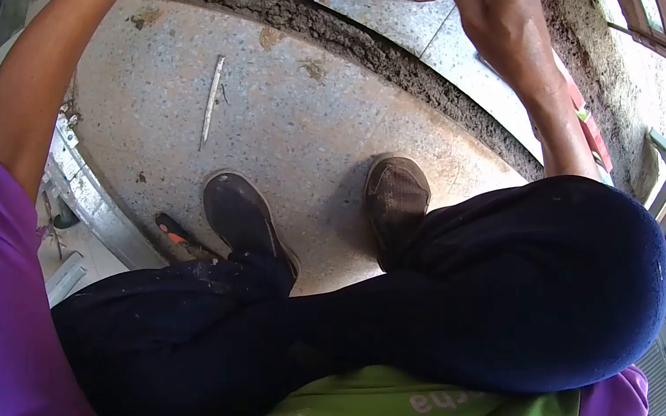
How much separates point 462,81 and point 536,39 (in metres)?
0.243

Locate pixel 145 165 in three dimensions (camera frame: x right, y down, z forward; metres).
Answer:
(-0.304, -0.071, 0.359)

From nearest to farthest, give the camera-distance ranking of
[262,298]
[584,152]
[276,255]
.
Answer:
[584,152] → [262,298] → [276,255]

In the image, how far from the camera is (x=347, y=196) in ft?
1.514

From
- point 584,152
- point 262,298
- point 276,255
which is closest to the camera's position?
point 584,152

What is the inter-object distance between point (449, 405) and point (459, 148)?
389 millimetres

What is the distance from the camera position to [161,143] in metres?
0.343

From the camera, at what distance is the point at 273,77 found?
31.9 centimetres

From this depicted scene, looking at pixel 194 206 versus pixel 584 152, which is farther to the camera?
pixel 194 206

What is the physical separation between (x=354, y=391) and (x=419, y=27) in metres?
0.439

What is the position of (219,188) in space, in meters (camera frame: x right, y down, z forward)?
(-0.167, -0.029, 0.374)

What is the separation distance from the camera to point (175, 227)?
0.433m

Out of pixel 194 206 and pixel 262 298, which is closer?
pixel 262 298

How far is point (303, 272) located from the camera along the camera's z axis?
0.568 m

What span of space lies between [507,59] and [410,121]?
0.231 meters

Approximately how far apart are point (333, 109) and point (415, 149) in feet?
0.486

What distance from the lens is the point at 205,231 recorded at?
464 millimetres

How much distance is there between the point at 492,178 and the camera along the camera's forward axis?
464mm

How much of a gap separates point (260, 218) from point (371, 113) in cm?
22.4

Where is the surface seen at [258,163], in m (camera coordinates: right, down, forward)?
(-0.113, -0.067, 0.397)

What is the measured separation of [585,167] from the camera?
0.176m

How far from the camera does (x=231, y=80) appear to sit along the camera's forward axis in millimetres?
310
